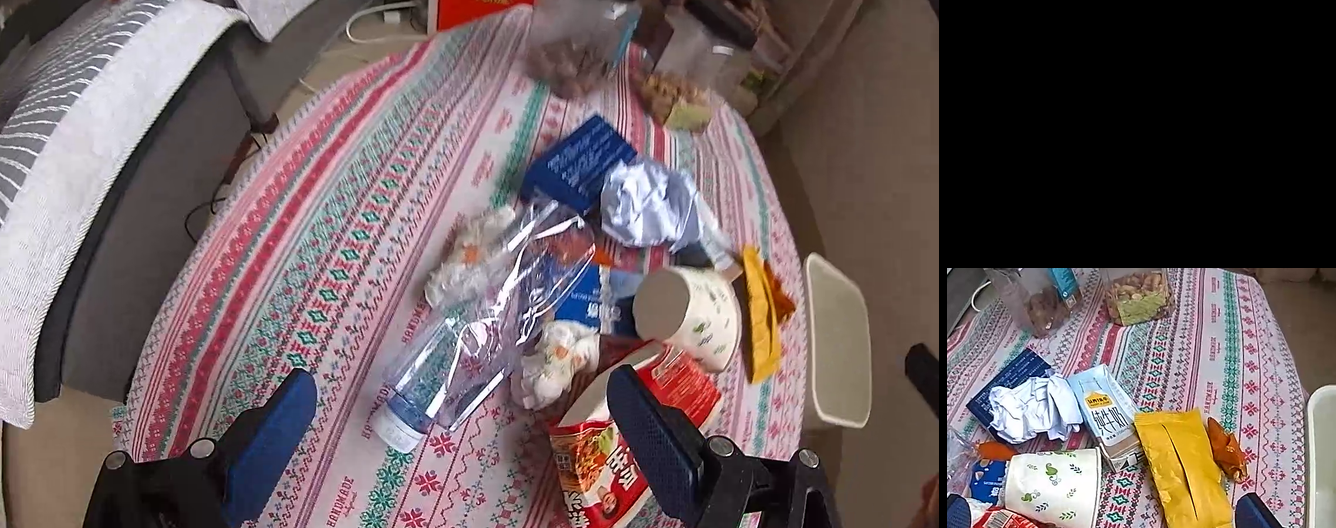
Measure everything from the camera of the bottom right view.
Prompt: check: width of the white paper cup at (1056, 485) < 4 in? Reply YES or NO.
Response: YES

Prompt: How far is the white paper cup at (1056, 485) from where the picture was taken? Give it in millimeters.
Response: 269 mm

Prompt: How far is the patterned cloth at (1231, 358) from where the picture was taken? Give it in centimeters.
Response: 37 cm

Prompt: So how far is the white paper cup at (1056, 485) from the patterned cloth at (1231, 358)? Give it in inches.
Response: 10 in

